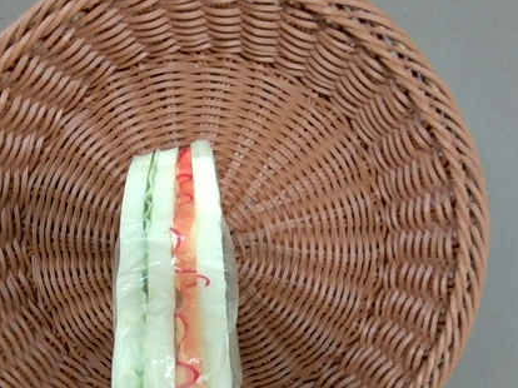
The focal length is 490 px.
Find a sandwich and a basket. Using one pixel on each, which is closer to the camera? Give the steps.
Sandwich: pixel (174, 314), depth ≈ 20.4 cm
Basket: pixel (373, 188), depth ≈ 28.4 cm
Depths: 20.4 < 28.4
Answer: sandwich
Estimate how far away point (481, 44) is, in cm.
28.0
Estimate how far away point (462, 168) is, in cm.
23.3
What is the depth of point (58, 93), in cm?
26.9
